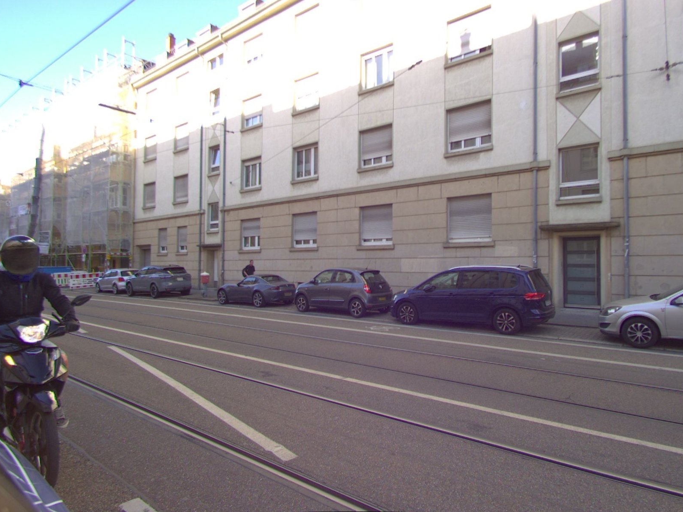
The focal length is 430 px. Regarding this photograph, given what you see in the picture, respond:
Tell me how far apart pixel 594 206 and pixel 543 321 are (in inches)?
190

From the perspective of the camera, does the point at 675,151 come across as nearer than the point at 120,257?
Yes

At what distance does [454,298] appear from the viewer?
1099 centimetres

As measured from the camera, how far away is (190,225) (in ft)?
88.1

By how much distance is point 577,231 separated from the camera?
12670 millimetres

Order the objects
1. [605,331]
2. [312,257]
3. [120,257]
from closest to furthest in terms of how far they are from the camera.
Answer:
[605,331]
[312,257]
[120,257]

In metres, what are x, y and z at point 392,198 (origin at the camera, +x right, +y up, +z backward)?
(2.04, 2.27, -17.10)

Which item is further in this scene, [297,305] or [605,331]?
[297,305]

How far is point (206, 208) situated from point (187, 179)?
3.17 m

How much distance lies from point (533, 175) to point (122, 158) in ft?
93.1

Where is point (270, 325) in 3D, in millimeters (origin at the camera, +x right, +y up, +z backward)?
(-1832, -1752, -11119)

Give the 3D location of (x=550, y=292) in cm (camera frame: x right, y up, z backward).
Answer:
(505, -86, -1012)

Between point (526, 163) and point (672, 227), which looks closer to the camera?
point (672, 227)

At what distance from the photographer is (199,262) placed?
2596cm

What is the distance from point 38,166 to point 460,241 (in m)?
40.4

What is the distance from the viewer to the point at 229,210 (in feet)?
79.1

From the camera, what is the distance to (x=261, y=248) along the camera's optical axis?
73.3ft

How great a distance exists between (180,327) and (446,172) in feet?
34.0

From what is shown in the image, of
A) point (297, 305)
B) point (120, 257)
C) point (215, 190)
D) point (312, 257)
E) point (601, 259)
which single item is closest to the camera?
point (601, 259)

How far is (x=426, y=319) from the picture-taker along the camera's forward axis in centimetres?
1157

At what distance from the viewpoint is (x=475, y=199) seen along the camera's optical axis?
15.0 metres

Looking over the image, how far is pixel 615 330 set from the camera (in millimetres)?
8842

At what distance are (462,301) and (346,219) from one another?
8722 mm
